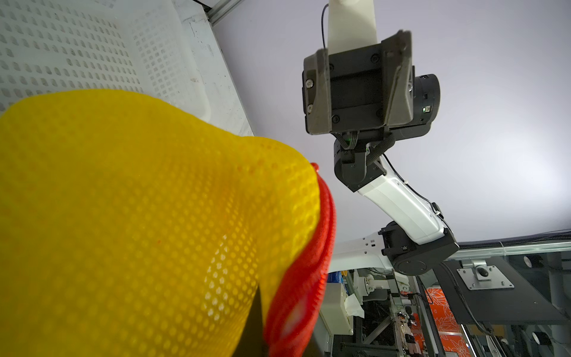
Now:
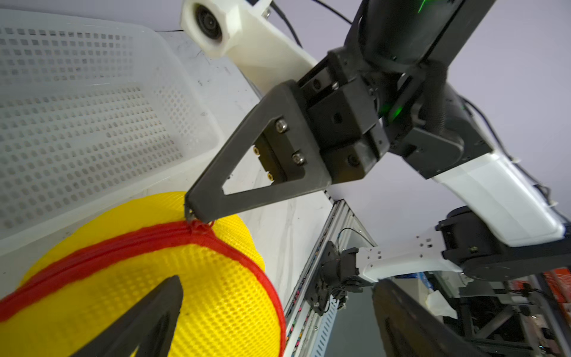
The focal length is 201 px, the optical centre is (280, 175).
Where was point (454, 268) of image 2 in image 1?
[387, 264]
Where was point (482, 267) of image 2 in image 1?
[404, 261]
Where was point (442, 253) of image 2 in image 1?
[382, 250]
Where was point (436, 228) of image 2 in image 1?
[379, 233]
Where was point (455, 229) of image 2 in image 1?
[392, 234]
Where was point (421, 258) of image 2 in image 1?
[365, 254]
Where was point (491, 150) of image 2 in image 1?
moved
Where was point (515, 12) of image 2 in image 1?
hidden
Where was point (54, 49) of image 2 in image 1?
out of view
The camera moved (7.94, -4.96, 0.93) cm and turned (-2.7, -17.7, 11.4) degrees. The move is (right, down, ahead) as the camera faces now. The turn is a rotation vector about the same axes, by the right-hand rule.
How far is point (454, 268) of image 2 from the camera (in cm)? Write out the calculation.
Match in image 1: (387, 264)
Lens distortion: small, but non-square pixels can throw off triangulation
Depth ≈ 32.3 cm
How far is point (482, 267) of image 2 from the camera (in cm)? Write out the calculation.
Match in image 1: (404, 261)
Lens distortion: small, but non-square pixels can throw off triangulation
Depth ≈ 28.4 cm
